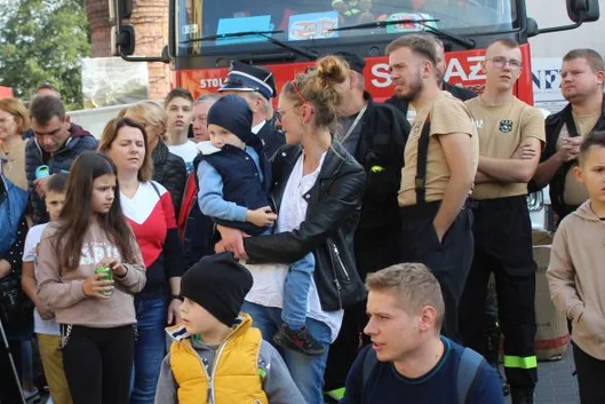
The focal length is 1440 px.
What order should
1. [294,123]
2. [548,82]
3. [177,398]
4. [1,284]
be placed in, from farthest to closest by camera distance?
[548,82] > [1,284] > [294,123] > [177,398]

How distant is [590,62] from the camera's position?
788 centimetres

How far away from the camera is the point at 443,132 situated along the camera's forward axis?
6935 mm

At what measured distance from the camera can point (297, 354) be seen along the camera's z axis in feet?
20.8

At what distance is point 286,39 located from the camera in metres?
10.0

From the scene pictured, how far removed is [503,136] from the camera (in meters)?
7.77

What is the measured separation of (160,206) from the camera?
7304mm

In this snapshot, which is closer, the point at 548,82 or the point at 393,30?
the point at 393,30

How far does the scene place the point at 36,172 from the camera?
27.1 feet

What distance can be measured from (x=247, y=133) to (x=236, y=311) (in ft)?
6.23

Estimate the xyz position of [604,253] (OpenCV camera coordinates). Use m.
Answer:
(1.29, 0.22, 6.29)

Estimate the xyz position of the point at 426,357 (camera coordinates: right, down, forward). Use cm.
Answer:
(40, 51, 475)

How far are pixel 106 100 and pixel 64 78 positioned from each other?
3488 cm

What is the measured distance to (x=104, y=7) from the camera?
71.5ft

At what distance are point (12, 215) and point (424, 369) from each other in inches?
145

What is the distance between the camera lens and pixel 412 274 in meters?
4.74

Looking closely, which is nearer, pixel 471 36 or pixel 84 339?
pixel 84 339

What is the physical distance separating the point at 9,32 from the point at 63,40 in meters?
3.09

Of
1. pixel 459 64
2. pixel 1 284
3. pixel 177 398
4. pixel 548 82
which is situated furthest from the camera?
pixel 548 82

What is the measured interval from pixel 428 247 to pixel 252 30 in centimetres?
350

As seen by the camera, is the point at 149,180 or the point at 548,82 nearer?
the point at 149,180

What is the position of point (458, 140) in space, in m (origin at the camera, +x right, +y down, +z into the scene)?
(0.73, -0.29, 6.91)

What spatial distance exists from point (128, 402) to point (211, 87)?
12.1ft
